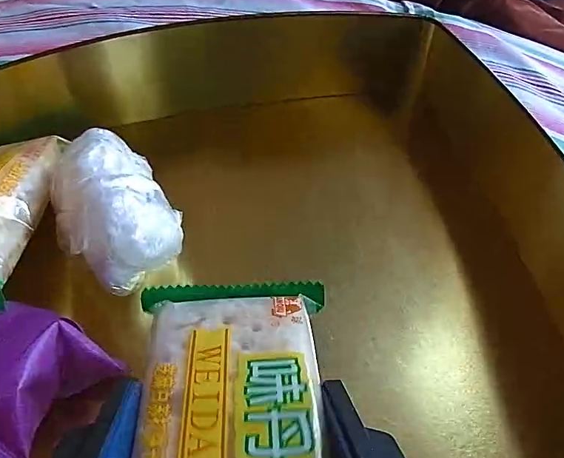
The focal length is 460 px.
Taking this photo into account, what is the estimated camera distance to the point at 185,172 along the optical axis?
199 millimetres

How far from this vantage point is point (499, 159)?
0.184 meters

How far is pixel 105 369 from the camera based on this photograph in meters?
0.127

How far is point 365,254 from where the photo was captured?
180 millimetres

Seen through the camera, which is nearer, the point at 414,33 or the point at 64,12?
the point at 414,33

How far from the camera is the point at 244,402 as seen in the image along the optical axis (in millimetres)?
103

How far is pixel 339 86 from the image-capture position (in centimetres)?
23.2

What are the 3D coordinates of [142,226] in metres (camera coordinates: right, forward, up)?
(-0.044, 0.139, 0.001)

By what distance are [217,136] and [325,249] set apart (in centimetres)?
7.9

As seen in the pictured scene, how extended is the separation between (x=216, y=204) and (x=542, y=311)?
5.78 inches

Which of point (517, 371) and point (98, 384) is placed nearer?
point (98, 384)

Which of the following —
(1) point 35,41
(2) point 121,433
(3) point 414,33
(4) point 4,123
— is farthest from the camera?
(1) point 35,41

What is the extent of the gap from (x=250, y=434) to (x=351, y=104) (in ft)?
0.609

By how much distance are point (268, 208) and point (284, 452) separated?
4.50 inches

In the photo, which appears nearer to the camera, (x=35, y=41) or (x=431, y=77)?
(x=431, y=77)

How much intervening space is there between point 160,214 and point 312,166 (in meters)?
0.085

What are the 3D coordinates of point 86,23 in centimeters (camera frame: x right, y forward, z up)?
(-13.8, 28.9, 15.6)

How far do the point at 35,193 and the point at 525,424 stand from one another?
8.13 inches

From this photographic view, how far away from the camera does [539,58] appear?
32.5cm

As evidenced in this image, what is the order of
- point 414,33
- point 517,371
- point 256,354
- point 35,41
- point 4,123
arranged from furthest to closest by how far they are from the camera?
point 35,41
point 414,33
point 4,123
point 517,371
point 256,354

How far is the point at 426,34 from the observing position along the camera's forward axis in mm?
210

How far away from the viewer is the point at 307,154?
0.211m

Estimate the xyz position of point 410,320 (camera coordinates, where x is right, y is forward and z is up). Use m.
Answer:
(0.049, 0.164, -0.033)
